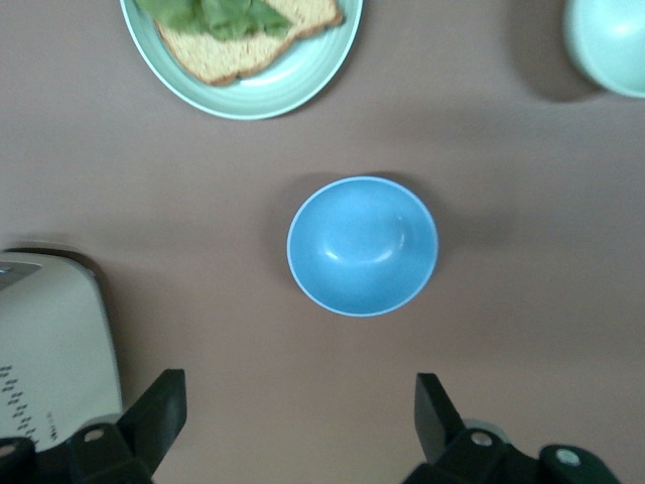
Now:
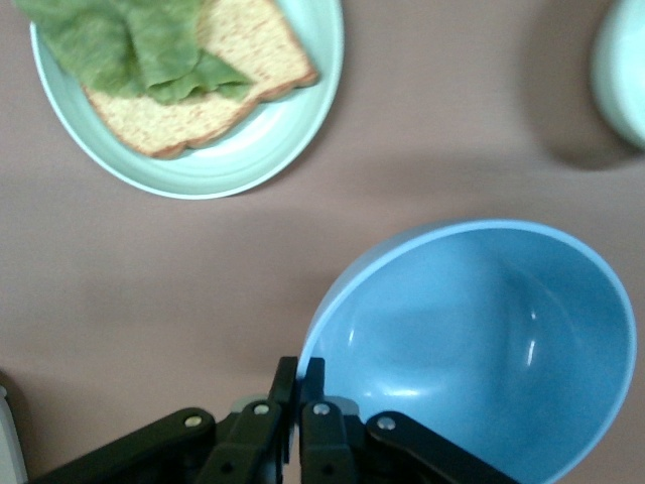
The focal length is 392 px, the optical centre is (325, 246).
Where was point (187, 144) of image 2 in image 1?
[238, 75]
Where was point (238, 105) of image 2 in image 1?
[279, 42]
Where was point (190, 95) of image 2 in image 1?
[244, 34]
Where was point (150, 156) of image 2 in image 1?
[209, 84]
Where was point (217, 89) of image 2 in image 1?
[264, 28]
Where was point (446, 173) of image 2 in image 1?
[443, 103]
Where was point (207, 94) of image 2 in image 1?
[255, 32]
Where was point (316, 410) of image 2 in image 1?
on the gripper
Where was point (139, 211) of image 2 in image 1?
[197, 129]
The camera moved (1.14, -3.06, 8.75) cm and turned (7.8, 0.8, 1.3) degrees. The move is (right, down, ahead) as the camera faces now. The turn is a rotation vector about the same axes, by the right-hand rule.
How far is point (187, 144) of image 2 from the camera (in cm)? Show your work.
In image 1: (238, 75)
Lens distortion: small
With the camera's turn undone = (238, 75) rotated by (-7.8, -0.8, -1.3) degrees = (233, 137)
Parallax in x = 233 − 187 = 46 px
Pixels from centre = 233 − 325 = -92 px
Depth = (focal length × move right − pixels from centre × move ahead) / parallax = (392 × 1.14 − (-92) × 8.75) / 46 = (446.88 − (-805)) / 46 = 1251.88 / 46 = 27.2 cm
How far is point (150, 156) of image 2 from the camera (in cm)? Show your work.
In image 1: (209, 84)
Lens distortion: small
With the camera's turn undone = (209, 84) rotated by (-7.8, -0.8, -1.3) degrees = (205, 146)
Parallax in x = 205 − 150 = 55 px
Pixels from centre = 205 − 325 = -120 px
Depth = (focal length × move right − pixels from centre × move ahead) / parallax = (392 × 1.14 − (-120) × 8.75) / 55 = (446.88 − (-1050)) / 55 = 1496.88 / 55 = 27.2 cm
